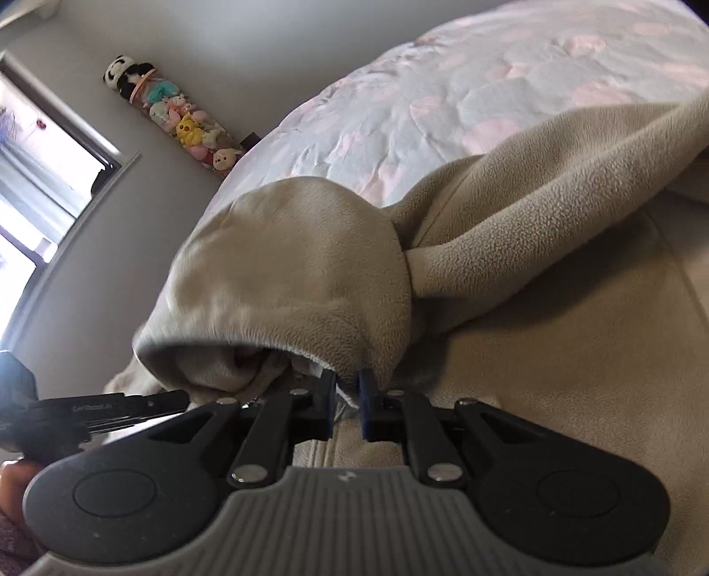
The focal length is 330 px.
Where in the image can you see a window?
(40, 177)

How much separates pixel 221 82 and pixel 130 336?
1.51 metres

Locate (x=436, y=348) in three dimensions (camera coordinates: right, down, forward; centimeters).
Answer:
(5.7, 3.2, 20.7)

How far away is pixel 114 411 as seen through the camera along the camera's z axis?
180mm

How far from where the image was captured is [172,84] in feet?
4.90

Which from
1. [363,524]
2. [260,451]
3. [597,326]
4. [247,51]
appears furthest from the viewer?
[247,51]

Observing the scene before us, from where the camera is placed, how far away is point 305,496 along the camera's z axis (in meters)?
0.05

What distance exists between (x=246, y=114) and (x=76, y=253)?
4.185 ft

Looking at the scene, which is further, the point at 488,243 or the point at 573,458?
the point at 488,243

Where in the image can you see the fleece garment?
[293,275]

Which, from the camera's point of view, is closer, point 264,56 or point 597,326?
point 597,326

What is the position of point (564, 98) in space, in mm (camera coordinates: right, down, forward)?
(245, -227, 265)

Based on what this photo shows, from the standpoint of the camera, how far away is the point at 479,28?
20.84 inches

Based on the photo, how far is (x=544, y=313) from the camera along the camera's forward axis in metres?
0.18

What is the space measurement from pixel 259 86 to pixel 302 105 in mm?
924

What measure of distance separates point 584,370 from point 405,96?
0.54 metres

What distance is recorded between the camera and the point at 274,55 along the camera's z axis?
142.0 cm

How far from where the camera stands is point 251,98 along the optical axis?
1657 mm

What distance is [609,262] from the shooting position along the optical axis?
15.8cm
